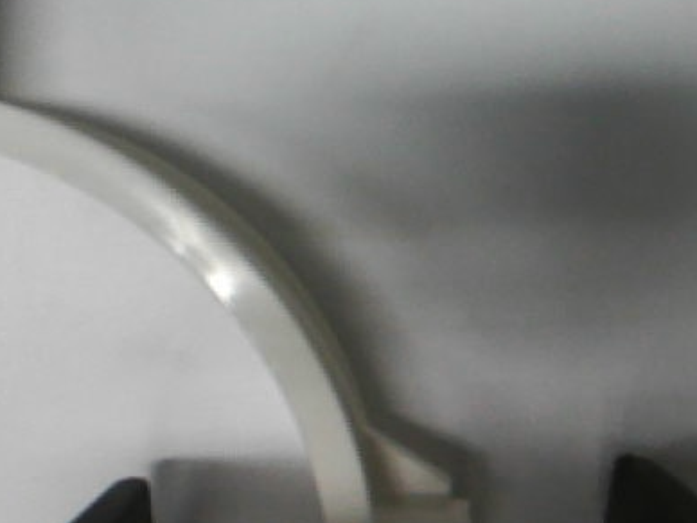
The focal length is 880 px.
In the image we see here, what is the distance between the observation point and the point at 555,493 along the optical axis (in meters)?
0.123

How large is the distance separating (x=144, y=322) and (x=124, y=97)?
31 millimetres

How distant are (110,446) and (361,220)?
4.8 cm

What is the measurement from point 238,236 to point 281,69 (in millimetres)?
26

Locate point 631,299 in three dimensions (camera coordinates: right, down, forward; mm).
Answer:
(39, 5, 120)

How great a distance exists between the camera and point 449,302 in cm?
12.2

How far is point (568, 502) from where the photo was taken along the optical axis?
0.123 meters

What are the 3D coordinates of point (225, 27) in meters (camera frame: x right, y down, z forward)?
(-0.017, -0.031, 0.121)

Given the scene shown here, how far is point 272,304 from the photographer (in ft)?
0.345

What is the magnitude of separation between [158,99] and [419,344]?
4.9 centimetres

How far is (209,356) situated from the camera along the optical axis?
125 mm

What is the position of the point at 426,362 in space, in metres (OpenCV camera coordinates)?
(0.011, 0.014, 0.123)

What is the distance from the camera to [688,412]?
121 millimetres

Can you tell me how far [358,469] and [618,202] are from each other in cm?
5.1

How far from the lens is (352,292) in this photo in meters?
0.123

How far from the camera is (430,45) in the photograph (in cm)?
12.0

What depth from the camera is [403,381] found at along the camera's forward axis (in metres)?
0.123

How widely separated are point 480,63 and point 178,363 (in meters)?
0.059
